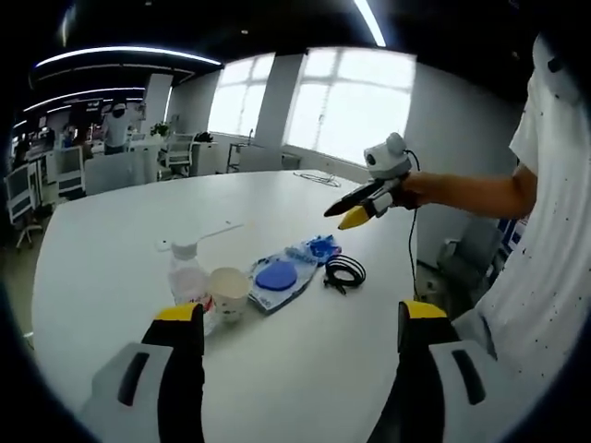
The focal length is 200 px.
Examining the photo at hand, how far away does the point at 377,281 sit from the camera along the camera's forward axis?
19.28 inches

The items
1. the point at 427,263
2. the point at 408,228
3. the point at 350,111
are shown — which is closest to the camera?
the point at 408,228

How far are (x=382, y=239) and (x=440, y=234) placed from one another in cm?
182.4

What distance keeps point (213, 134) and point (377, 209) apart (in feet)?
14.390

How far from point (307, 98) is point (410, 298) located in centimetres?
293.0

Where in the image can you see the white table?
(120, 231)

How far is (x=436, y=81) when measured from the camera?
4.885ft

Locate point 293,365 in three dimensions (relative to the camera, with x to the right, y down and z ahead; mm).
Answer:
(-12, 225, 239)

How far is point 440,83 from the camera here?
1.468m

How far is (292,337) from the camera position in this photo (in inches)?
11.45

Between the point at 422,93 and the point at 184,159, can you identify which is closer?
the point at 422,93

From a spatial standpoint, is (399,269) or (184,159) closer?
(399,269)

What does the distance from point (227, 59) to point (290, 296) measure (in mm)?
4977

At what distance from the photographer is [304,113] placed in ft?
8.597

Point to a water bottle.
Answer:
(186,277)

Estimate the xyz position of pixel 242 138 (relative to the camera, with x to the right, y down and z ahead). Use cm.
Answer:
(-109.0, -149.8, 328.4)

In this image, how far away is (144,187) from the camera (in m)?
0.702

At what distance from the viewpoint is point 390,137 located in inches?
11.47

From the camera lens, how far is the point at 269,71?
9.046 feet
